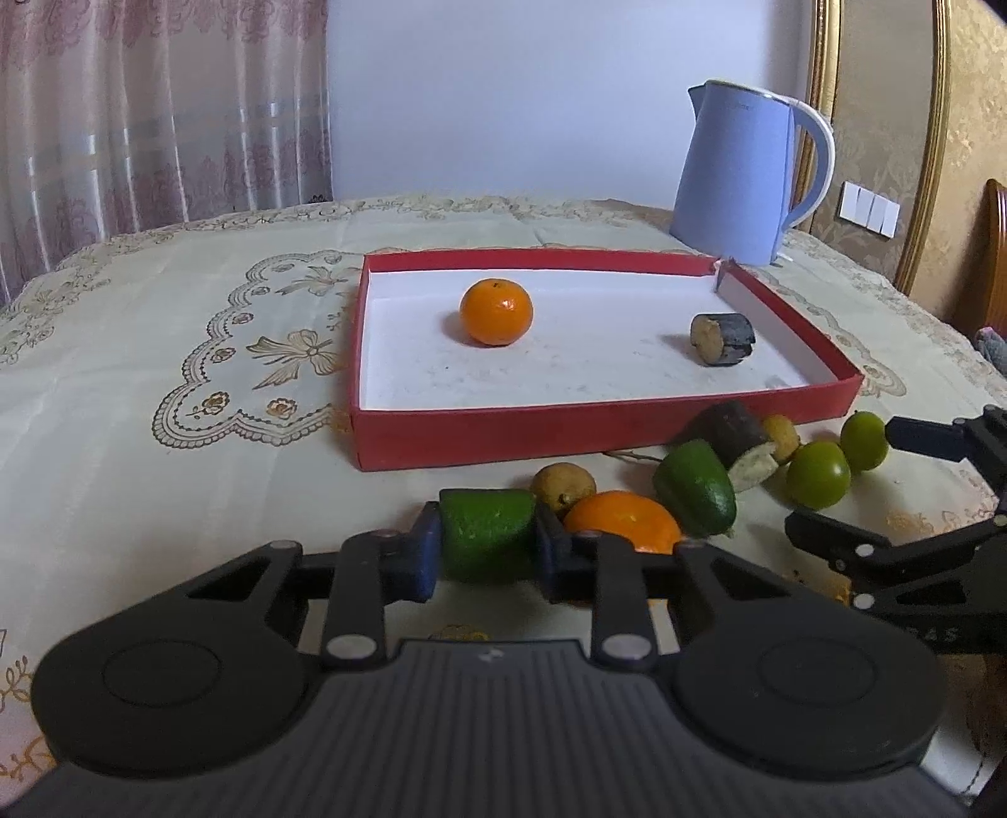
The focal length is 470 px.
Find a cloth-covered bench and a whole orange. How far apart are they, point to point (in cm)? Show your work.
Cloth-covered bench: at (158, 353), depth ≈ 26.9 cm
Whole orange: at (496, 312), depth ≈ 27.2 cm
Difference in the image plane ≈ 23.8 cm
Depth difference = 27.2 - 26.9 = 0.3 cm
Straight-line distance = sqrt(difference in the image plane^2 + depth difference^2) = sqrt(23.8^2 + 0.3^2) = 23.8 cm
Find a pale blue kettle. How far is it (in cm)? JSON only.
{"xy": [737, 183], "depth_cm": 46.9}
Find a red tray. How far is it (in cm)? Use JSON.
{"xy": [479, 435], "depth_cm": 19.7}
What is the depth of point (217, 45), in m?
0.660
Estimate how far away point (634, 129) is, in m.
0.967
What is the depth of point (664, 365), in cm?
29.1
